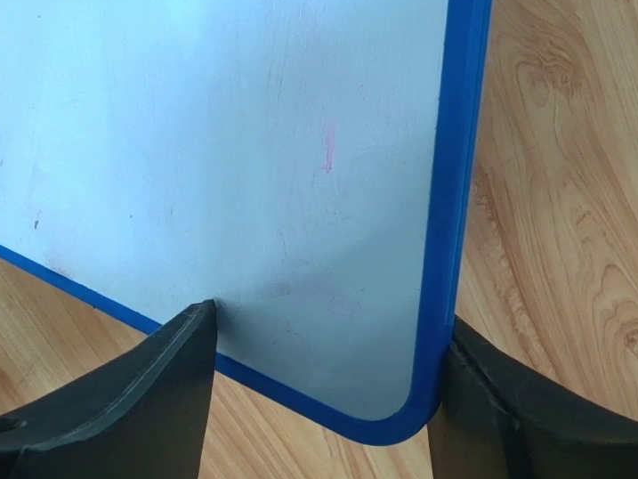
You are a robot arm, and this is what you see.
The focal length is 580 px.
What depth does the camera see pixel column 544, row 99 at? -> 27.6 cm.
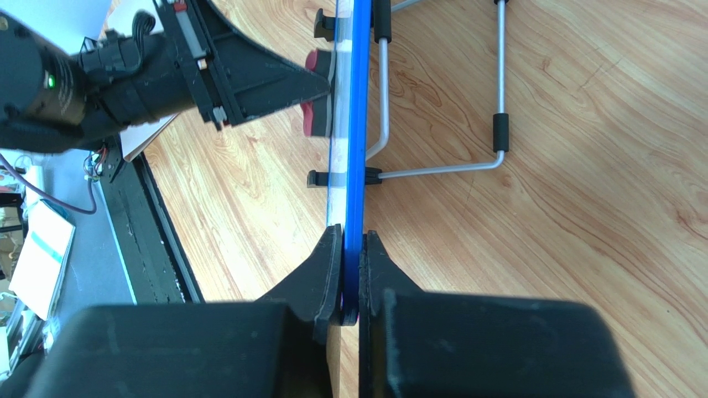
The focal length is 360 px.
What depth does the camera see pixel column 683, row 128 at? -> 20.0 cm.
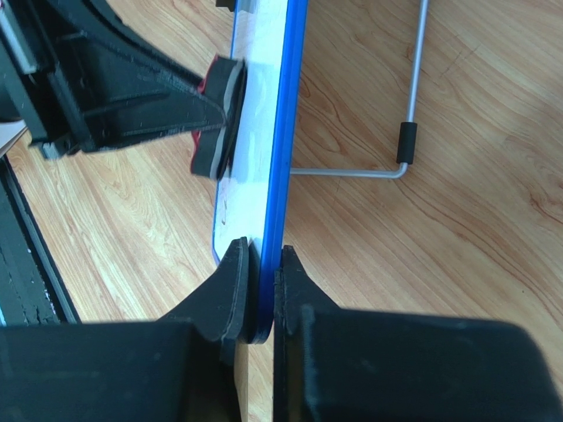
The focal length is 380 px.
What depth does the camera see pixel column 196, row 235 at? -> 35.8 cm.
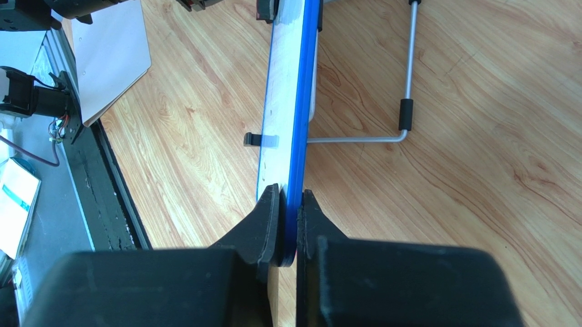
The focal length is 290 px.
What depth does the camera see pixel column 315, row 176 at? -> 30.8 cm.
